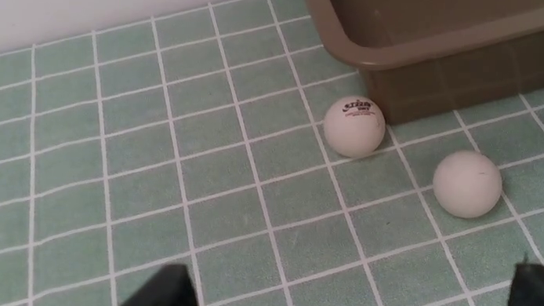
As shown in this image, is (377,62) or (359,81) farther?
(359,81)

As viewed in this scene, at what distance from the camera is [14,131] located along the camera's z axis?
0.527 meters

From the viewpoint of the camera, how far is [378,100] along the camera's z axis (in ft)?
1.471

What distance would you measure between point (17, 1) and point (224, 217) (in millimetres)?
260

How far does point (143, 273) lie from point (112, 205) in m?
0.061

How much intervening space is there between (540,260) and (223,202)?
0.644 ft

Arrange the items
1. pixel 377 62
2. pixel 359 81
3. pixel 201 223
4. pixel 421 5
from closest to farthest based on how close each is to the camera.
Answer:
1. pixel 377 62
2. pixel 201 223
3. pixel 359 81
4. pixel 421 5

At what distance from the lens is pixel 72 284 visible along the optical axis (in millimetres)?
431

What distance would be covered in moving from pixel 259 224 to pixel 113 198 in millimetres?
101

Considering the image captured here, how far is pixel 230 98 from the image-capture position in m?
0.519

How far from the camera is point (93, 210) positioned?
467 mm

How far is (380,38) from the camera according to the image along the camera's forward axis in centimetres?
53.8

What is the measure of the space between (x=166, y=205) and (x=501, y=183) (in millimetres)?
212

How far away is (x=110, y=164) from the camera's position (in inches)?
19.39

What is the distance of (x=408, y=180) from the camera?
17.52 inches

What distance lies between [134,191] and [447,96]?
0.214 m

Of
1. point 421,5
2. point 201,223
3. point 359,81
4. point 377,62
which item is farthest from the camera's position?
point 421,5

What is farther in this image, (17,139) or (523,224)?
(17,139)

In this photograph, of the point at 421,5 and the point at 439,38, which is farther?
the point at 421,5

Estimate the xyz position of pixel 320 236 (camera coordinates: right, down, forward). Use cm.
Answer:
(2.9, 5.0, 42.6)

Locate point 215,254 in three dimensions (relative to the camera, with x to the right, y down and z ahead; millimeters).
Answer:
(-33, 61, 430)

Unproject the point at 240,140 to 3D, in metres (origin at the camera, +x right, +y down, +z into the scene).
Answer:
(-0.022, -0.009, 0.490)

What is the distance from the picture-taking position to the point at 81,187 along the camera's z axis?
48.2 cm
